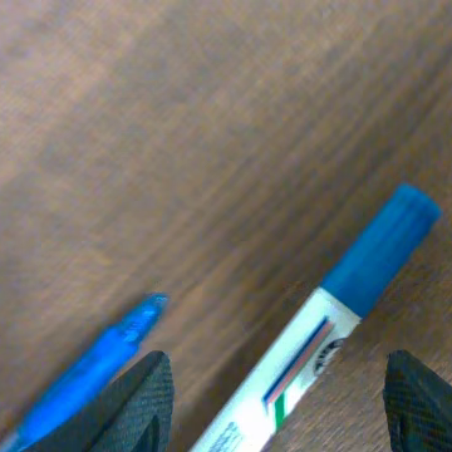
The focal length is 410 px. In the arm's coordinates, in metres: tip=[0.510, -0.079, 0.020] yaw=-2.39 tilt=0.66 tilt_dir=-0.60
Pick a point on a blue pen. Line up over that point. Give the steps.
Blue pen: pixel (74, 389)
Where the gripper would land: (288, 362)
Error right in the image ~ -0.065 m
Error up in the image ~ -0.009 m
Image right, in the arm's axes = (cos(yaw), sin(yaw)) = (cos(-2.39), sin(-2.39)) = (-0.731, -0.683)
Image up, in the arm's axes = (-sin(yaw), cos(yaw)) = (0.683, -0.731)
Move = error right * image right + error up * image up = -0.065 * (-0.731, -0.683) + (-0.009) * (0.683, -0.731) = (0.041, 0.051) m
Goal = tip + move = (0.510, -0.079) + (0.041, 0.051) = (0.551, -0.028) m
Length of the move = sqrt(0.041**2 + 0.051**2) = 0.065 m
Lined up before moving (within 0.02 m)? 0.065 >= 0.02, so no
